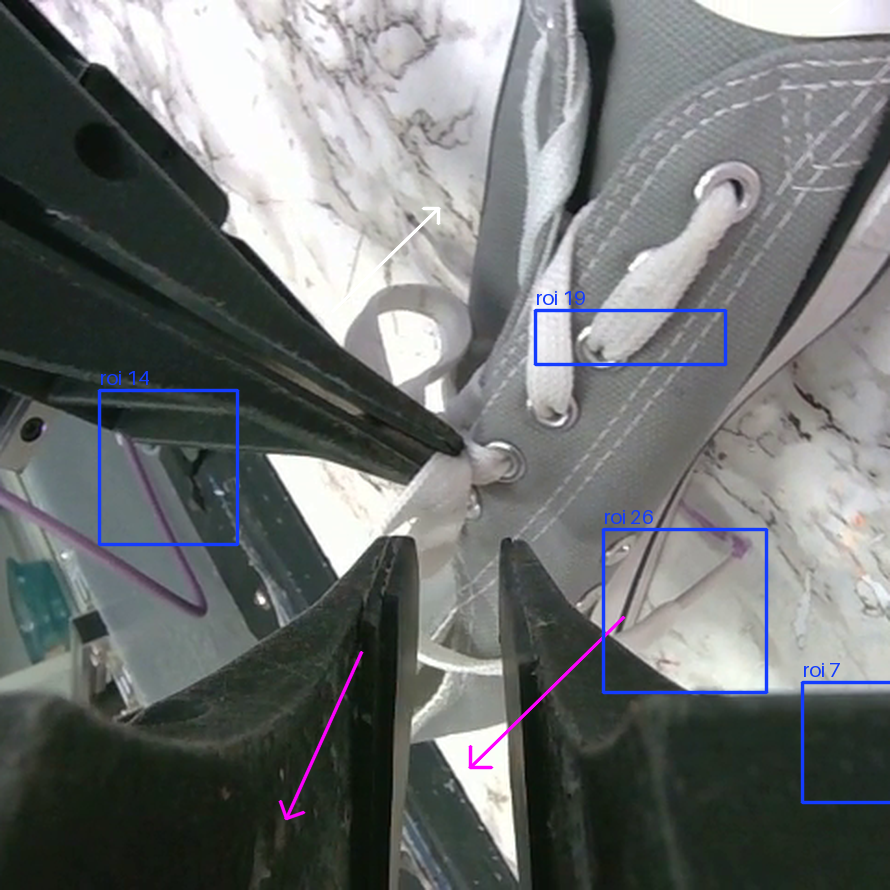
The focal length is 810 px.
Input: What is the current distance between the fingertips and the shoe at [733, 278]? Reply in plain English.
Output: From the end effector fingertips to the shoe at [733, 278] it is 68 millimetres.
